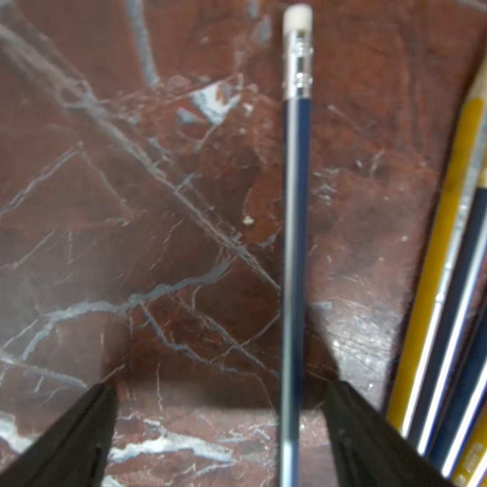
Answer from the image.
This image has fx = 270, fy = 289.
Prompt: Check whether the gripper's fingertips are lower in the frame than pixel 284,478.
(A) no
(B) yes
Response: (A)

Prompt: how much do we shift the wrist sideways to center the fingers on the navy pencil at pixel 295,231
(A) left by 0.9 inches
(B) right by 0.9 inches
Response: (B)

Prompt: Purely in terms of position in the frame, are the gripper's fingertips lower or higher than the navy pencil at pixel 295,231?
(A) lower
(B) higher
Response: (A)

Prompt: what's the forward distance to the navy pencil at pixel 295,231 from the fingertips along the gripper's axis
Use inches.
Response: 0.5 inches

